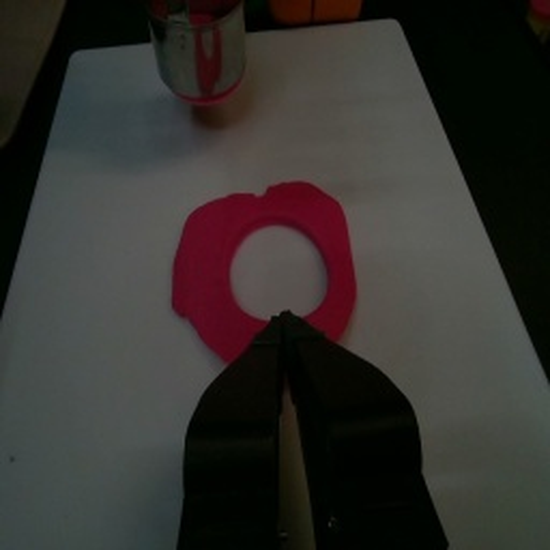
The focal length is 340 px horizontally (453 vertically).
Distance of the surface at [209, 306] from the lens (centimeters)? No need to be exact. 18 centimeters
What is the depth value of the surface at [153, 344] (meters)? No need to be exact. 0.17 meters
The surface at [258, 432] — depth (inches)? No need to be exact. 3 inches
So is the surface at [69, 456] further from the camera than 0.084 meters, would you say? yes
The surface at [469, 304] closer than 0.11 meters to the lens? no
